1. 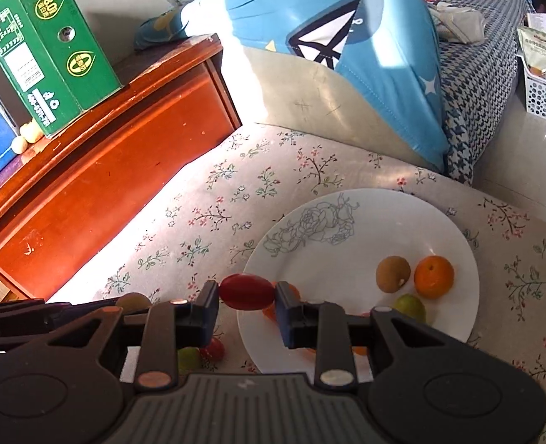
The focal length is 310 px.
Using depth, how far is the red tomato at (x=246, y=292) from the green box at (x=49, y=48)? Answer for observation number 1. 342 mm
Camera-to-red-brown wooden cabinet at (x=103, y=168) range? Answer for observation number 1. 368 mm
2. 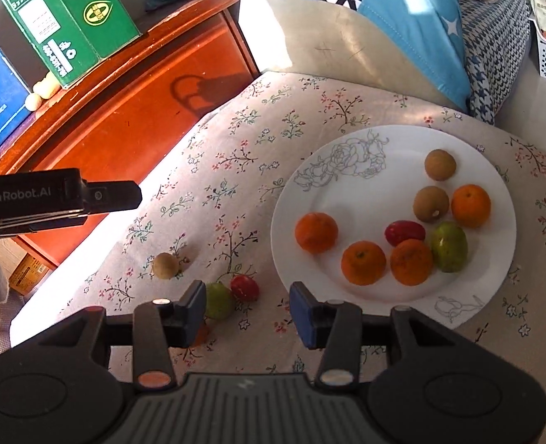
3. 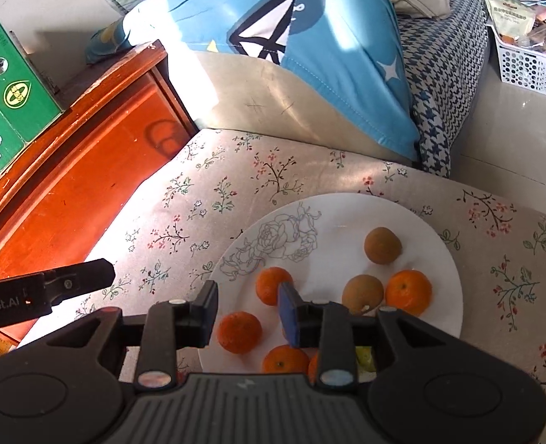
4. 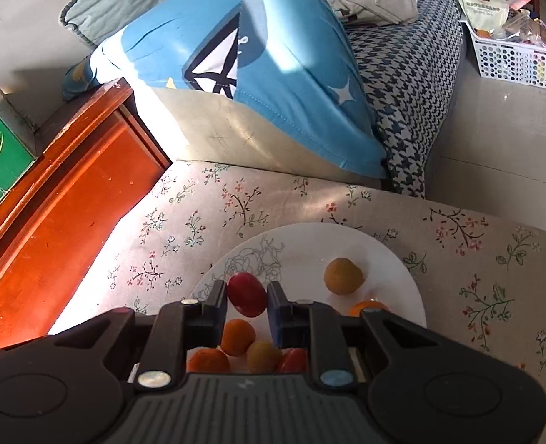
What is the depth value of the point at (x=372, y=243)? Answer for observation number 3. 219 mm
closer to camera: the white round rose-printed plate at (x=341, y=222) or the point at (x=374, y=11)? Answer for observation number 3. The point at (x=374, y=11)
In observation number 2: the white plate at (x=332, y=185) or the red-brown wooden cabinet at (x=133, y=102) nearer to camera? The white plate
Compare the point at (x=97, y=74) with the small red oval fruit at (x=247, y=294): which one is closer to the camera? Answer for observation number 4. The small red oval fruit at (x=247, y=294)
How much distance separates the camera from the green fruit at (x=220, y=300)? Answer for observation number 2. 229 mm
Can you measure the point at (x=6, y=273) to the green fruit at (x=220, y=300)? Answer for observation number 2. 479 mm
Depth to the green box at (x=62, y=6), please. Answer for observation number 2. 219 mm
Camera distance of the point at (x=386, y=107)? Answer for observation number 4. 313 mm
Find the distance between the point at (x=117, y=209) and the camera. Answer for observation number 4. 415 mm
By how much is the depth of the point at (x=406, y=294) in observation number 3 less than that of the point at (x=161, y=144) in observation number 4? 275 mm
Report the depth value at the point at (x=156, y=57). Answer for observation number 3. 356 mm
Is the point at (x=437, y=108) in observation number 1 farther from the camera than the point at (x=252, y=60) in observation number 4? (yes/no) Yes
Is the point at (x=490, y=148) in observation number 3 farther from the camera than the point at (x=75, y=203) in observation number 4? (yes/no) Yes
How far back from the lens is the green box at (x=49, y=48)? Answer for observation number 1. 239 mm
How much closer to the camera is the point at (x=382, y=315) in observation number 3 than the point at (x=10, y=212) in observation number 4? 191 mm
